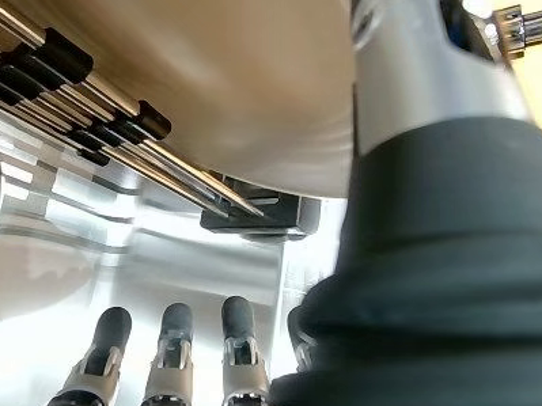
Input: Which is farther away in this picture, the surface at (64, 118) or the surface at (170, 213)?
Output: the surface at (170, 213)
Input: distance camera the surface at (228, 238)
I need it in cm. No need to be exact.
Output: 33 centimetres
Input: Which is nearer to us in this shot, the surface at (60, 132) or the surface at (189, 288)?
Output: the surface at (60, 132)
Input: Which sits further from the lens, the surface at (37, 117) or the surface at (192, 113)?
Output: the surface at (192, 113)
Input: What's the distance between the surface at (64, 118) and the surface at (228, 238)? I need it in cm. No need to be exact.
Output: 17 centimetres
